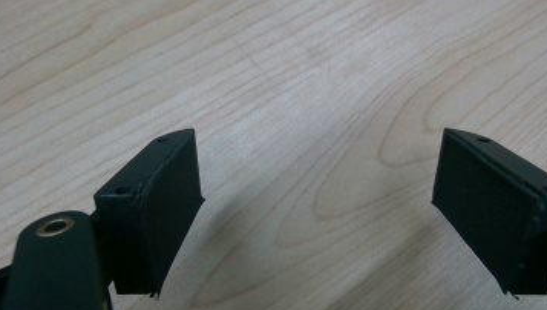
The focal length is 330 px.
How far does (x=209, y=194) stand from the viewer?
0.385 feet

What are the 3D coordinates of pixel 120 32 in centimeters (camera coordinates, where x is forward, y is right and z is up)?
(15.0, -6.8, 5.4)

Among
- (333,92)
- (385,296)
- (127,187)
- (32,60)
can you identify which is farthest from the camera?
(32,60)

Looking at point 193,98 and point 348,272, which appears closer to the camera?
point 348,272

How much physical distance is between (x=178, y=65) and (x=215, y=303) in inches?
3.66

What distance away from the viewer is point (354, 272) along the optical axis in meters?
0.10

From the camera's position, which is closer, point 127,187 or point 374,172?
point 127,187

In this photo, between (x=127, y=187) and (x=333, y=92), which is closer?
(x=127, y=187)

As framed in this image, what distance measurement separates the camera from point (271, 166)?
0.390ft

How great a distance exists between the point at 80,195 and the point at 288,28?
0.342ft

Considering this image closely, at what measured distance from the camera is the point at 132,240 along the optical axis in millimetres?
69

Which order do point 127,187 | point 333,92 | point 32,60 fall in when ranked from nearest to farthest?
point 127,187
point 333,92
point 32,60

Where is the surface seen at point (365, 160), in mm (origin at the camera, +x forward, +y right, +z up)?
(116, 33, -2)

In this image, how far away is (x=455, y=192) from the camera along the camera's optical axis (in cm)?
8.5

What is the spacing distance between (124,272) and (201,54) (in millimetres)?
96

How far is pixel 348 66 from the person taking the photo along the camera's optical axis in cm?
13.2

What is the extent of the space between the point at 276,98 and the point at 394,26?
0.06m

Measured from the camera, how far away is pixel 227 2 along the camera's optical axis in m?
0.15

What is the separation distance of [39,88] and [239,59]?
84 millimetres

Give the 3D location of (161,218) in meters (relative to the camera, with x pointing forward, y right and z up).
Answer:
(0.076, -0.025, -0.014)

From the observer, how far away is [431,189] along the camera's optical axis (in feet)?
0.36

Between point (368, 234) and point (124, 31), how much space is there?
13.3 centimetres

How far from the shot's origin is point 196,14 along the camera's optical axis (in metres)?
0.15
